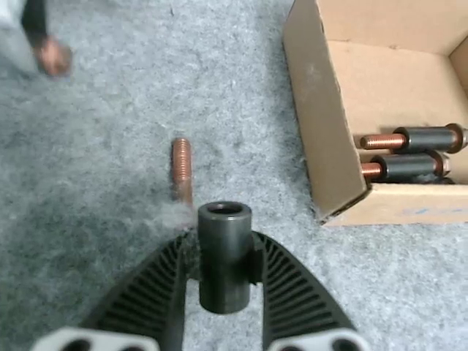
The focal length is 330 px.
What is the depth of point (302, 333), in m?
0.08
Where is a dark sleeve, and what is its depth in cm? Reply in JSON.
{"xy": [224, 270], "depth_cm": 11.4}
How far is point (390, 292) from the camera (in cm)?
17.4
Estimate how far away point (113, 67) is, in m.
0.20
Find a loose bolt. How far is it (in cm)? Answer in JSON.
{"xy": [180, 171], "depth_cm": 17.2}
